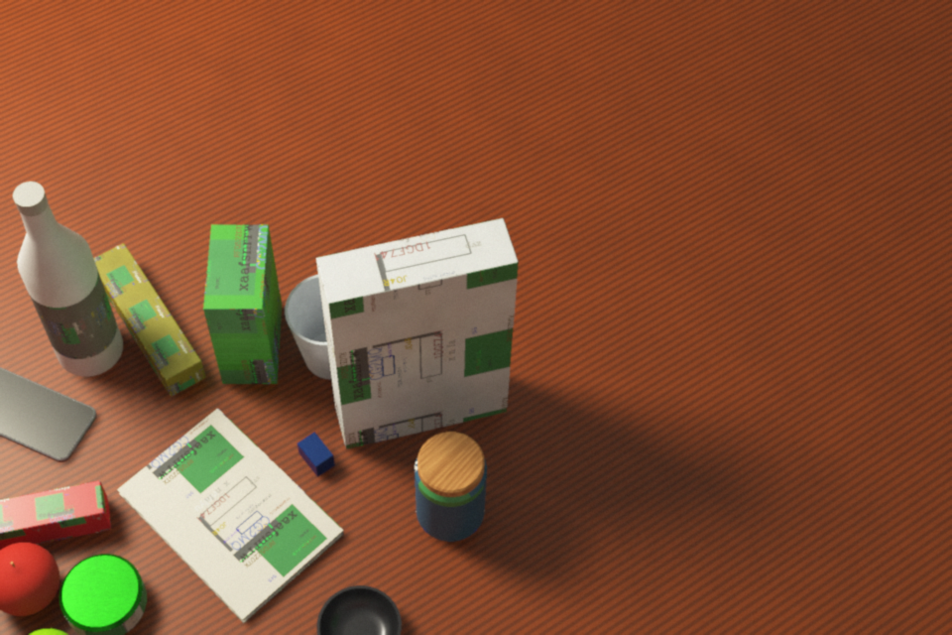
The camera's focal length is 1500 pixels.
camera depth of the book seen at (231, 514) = 1.62 m
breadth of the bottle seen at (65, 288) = 0.07 m
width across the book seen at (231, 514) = 0.14 m
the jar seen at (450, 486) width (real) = 0.07 m
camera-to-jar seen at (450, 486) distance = 1.51 m
